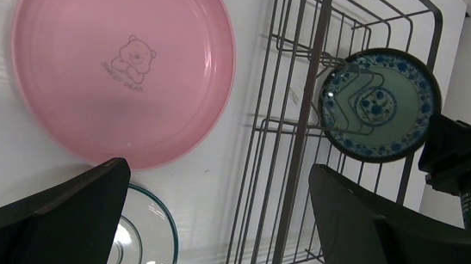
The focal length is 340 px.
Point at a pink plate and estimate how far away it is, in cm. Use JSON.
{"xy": [124, 43], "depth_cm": 29.5}
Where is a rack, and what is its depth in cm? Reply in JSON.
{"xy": [327, 2], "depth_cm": 29.8}
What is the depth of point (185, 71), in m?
0.338
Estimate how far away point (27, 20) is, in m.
0.238
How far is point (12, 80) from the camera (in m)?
0.252
